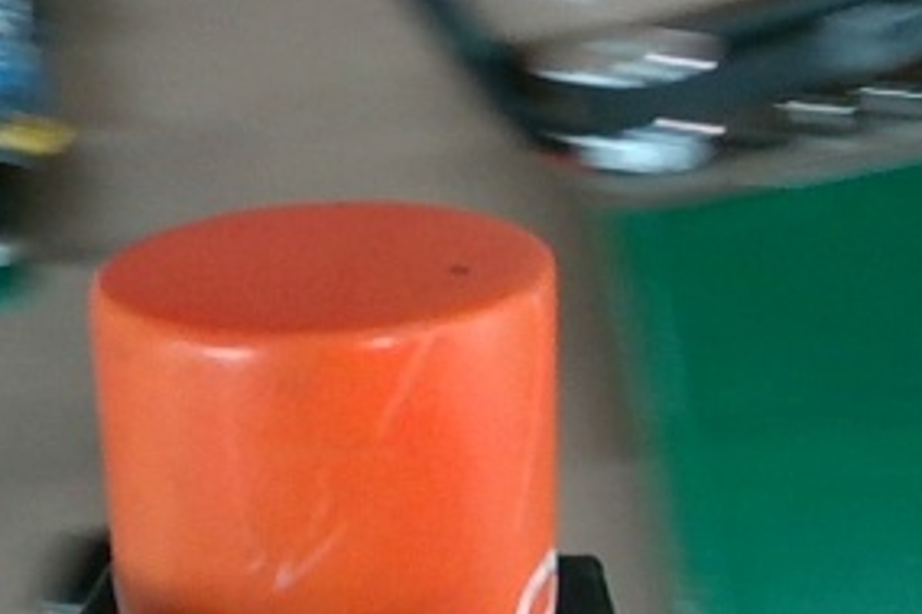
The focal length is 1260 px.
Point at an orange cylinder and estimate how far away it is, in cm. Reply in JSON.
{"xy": [329, 375], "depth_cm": 10.7}
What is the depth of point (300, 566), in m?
0.112
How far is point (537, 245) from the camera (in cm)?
12.9
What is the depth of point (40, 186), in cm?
31.0
